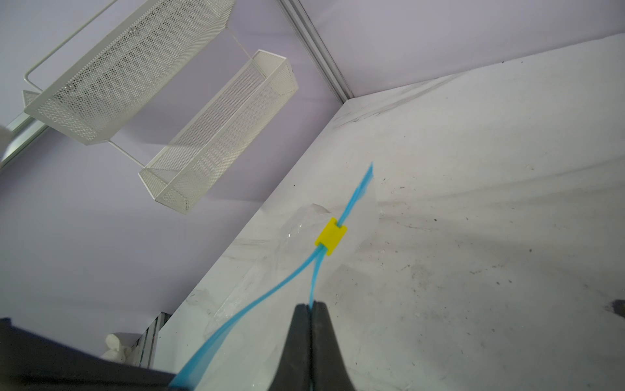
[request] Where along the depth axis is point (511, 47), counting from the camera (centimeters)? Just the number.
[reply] 31.9
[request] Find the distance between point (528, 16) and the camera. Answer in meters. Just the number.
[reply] 0.285
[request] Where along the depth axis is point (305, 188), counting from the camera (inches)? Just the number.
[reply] 18.0
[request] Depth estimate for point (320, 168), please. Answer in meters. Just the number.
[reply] 0.467
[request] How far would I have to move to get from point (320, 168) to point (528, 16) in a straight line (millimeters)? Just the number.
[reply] 362
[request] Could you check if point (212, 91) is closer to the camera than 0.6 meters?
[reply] yes
